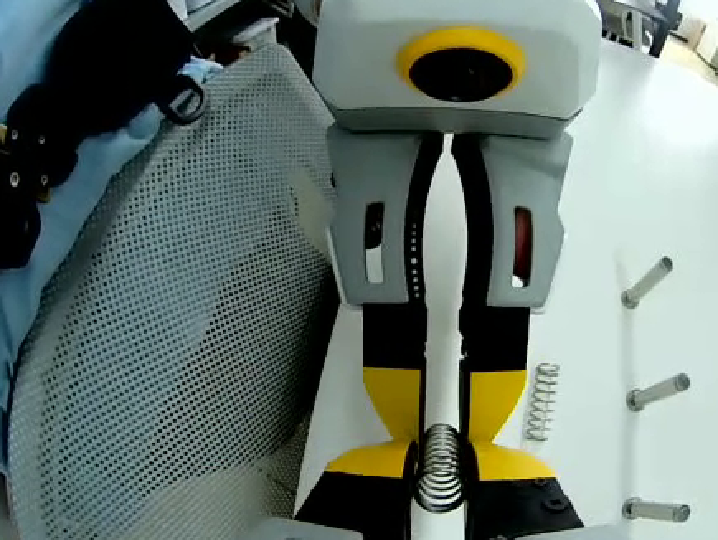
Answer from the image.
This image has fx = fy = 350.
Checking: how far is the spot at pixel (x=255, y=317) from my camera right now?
239 mm
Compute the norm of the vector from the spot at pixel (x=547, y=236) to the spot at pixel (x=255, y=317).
197 mm
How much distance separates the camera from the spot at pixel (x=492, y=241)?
110 mm
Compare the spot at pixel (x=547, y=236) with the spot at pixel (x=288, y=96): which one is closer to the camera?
the spot at pixel (x=547, y=236)
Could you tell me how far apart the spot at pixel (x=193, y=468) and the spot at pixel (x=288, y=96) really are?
266 mm
